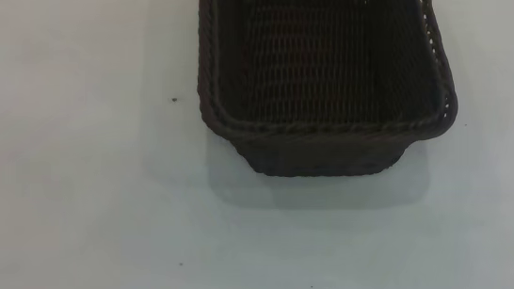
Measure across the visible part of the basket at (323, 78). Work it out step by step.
Real size ~ 19.2 cm
Edges: (199, 80), (452, 80)
Size in the image = 452 - 199 = 253 px
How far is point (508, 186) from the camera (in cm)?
52.7
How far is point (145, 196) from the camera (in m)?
0.484
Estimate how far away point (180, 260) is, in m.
0.458
